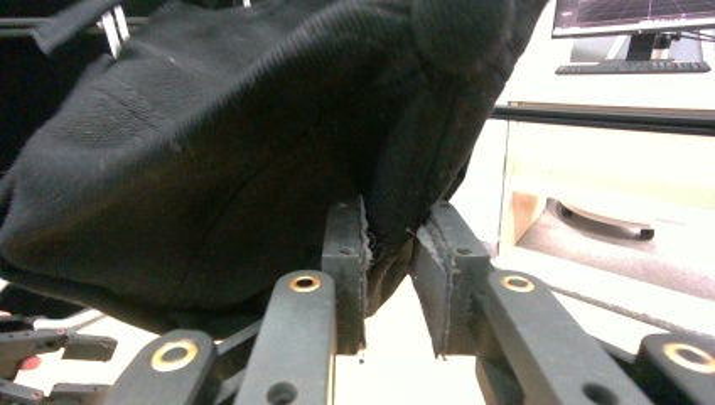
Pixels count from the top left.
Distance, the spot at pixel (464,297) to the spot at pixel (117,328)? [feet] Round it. Roughly 2 feet.
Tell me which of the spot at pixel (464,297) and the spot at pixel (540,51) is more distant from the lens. The spot at pixel (540,51).
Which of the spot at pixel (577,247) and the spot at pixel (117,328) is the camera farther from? The spot at pixel (577,247).
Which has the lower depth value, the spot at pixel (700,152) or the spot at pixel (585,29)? The spot at pixel (700,152).
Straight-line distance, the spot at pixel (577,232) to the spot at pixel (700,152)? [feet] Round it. Roughly 2 feet.
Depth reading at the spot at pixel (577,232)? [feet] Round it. Roughly 5 feet.
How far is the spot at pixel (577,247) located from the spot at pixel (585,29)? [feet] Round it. Roughly 3 feet.
